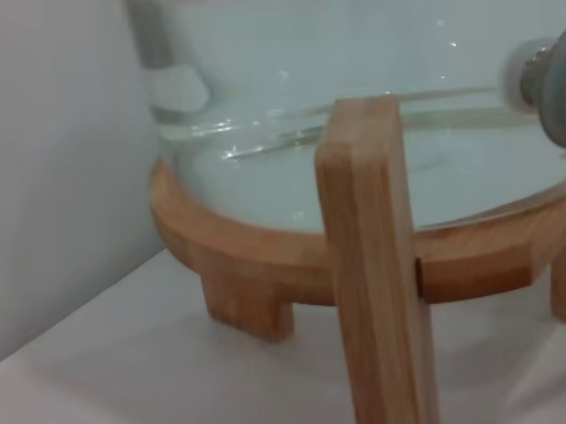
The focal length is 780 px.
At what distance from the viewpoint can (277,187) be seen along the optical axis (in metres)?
0.199

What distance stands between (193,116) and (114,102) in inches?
7.88

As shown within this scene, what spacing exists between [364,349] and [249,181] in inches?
2.32

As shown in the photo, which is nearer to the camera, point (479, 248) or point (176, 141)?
point (479, 248)

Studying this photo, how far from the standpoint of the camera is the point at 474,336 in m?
0.318

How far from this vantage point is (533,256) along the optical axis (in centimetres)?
18.6

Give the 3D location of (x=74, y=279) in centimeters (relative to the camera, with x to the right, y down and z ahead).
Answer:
(-10.4, 3.3, 39.1)

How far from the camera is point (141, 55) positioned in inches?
8.32

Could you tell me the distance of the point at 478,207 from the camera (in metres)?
0.194

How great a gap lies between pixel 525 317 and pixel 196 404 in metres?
0.138

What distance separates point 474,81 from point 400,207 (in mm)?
42

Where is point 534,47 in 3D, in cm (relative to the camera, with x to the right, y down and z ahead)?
(5.9, -3.8, 18.2)

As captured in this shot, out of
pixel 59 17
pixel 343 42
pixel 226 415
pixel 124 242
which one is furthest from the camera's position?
pixel 124 242

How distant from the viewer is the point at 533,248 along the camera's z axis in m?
0.186

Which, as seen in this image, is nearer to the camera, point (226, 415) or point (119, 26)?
point (226, 415)

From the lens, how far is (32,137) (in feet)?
1.163

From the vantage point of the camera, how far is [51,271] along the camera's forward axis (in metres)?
0.379

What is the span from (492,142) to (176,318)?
21.0 cm

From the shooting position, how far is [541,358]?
300 mm

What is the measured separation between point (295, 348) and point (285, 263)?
14.4 cm

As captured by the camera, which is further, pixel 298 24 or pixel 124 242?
pixel 124 242

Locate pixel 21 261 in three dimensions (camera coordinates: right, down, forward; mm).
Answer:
(-121, 23, 364)

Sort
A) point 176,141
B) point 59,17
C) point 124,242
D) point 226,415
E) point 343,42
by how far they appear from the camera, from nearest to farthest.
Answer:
point 343,42 → point 176,141 → point 226,415 → point 59,17 → point 124,242
